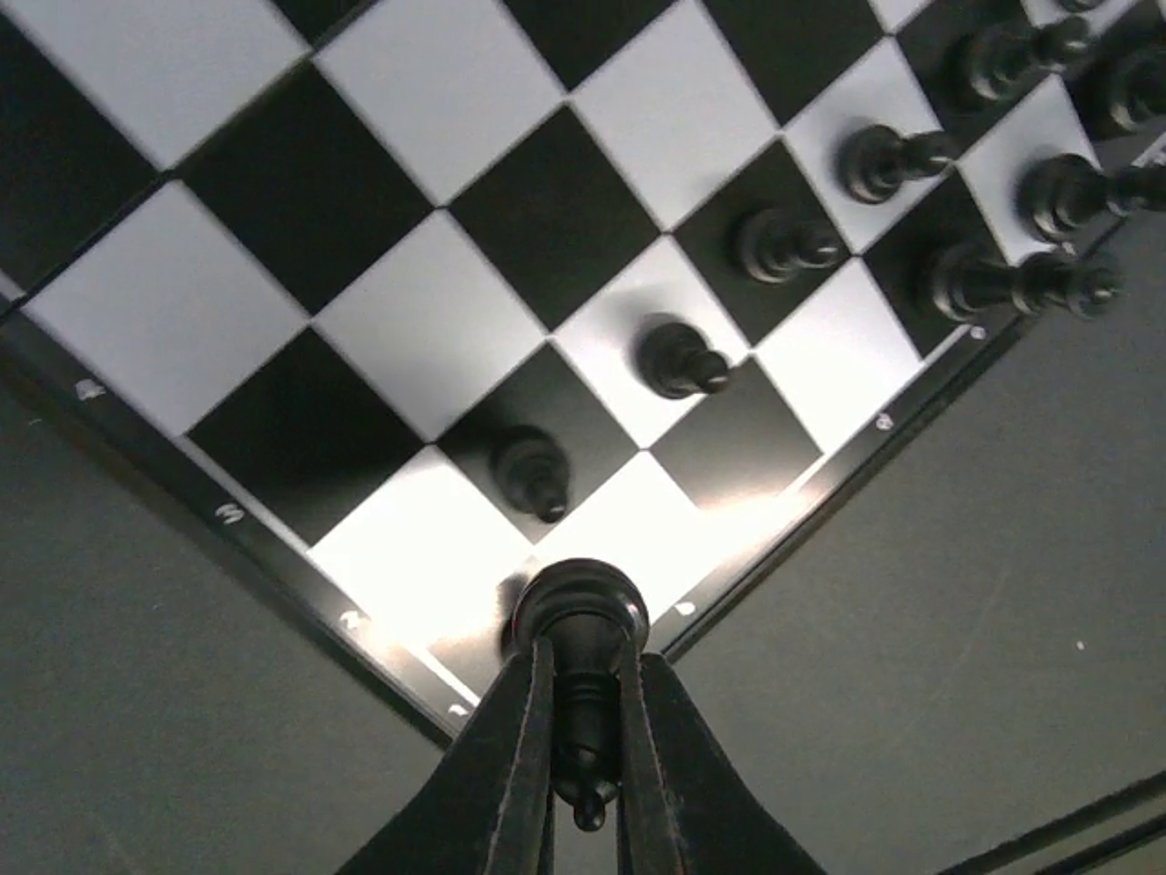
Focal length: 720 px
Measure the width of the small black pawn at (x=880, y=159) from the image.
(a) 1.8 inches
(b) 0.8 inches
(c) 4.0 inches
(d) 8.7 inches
b
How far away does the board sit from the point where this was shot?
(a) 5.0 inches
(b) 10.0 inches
a
